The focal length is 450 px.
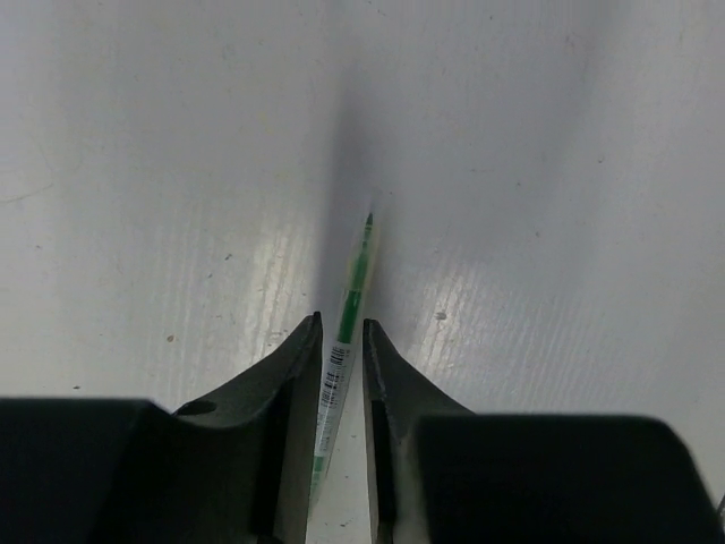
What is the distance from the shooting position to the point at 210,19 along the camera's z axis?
13.8 centimetres

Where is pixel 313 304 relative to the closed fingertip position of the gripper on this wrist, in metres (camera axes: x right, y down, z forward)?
(-0.012, -0.007, 0.013)

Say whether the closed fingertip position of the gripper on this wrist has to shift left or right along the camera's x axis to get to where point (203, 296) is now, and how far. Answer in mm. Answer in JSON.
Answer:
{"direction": "left", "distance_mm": 52}

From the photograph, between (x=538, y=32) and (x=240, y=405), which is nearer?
(x=240, y=405)

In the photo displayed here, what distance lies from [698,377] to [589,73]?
0.405ft

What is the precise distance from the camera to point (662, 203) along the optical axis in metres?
0.153

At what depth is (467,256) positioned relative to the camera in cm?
15.8

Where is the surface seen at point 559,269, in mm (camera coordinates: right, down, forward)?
(71, -2, 159)

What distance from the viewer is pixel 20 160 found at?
149mm

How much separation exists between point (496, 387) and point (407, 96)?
0.112m

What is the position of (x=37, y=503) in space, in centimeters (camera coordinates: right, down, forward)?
(-2.4, 1.7, 3.3)

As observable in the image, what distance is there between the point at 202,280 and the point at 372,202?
0.067 meters

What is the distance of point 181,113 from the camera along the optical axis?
0.145 m

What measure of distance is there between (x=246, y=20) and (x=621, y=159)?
131mm

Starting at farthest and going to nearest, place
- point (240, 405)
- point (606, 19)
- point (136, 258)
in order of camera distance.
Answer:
point (136, 258)
point (606, 19)
point (240, 405)

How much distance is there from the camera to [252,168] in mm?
150

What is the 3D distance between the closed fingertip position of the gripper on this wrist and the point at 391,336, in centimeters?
2.5

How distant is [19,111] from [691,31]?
0.218 metres

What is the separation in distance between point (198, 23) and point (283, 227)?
0.227 feet

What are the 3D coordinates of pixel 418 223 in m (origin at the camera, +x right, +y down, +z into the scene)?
(0.020, -0.018, 0.155)

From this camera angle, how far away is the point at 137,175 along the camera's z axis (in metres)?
0.150

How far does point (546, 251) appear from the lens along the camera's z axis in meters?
0.157

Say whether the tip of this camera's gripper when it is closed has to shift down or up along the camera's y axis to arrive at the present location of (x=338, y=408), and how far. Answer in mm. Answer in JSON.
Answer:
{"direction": "down", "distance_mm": 34}

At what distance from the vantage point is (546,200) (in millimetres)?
152

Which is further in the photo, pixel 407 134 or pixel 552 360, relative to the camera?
pixel 552 360

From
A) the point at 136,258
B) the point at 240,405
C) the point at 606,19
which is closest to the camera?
the point at 240,405
